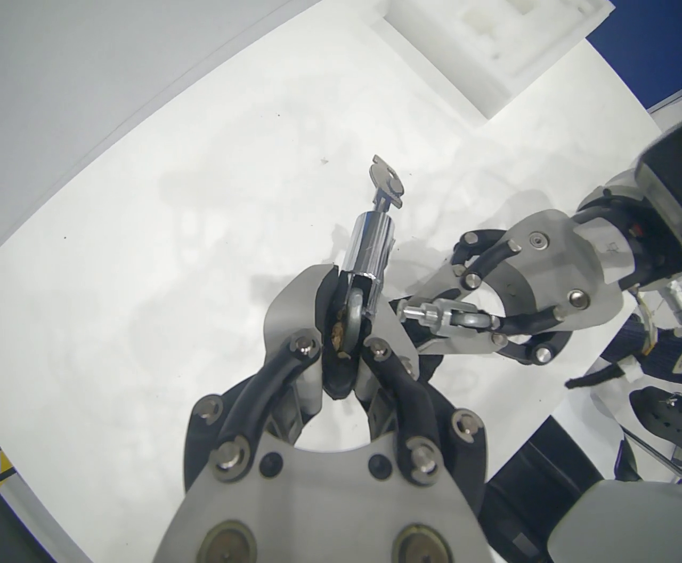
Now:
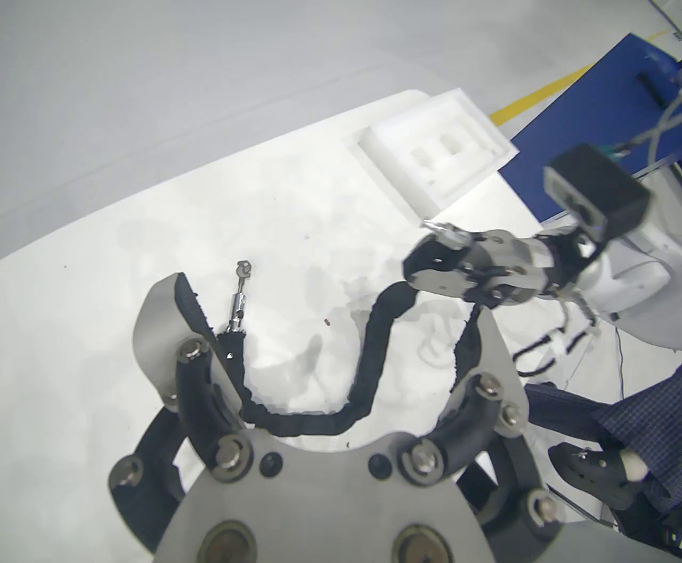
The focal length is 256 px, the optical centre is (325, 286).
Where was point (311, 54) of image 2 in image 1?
out of view
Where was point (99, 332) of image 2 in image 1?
[112, 302]
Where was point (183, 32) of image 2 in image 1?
out of view
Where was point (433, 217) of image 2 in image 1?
[501, 108]
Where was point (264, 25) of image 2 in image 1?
out of view
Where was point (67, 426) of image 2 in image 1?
[101, 397]
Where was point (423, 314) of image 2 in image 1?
hidden
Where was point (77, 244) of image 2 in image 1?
[73, 210]
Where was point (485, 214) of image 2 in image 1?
[573, 99]
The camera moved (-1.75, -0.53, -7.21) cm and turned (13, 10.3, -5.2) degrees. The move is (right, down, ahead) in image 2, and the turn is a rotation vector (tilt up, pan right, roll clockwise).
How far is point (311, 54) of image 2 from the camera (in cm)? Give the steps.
Match in image 1: out of view, so can't triangulate
Depth by eye ≈ 156.8 cm
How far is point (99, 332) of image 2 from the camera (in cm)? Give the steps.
Match in image 1: (112, 302)
Lens distortion: too large to triangulate
Depth by eye ≈ 29.9 cm
